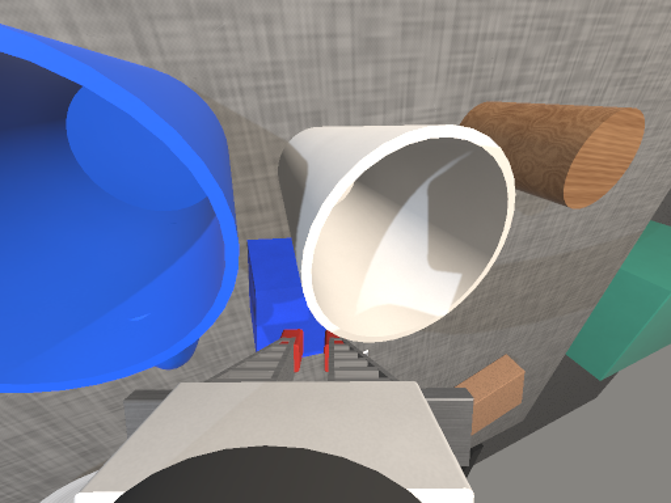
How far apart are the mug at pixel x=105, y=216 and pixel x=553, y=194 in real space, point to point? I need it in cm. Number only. 23.0
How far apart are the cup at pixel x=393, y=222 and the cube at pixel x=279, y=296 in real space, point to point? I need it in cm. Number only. 7.5
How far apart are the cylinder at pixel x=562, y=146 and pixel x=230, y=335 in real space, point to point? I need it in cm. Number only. 25.1
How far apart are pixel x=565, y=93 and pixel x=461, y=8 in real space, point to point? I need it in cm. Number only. 12.6
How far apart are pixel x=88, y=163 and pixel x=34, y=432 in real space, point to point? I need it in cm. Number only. 22.0
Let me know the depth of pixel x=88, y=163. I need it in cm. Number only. 13.0
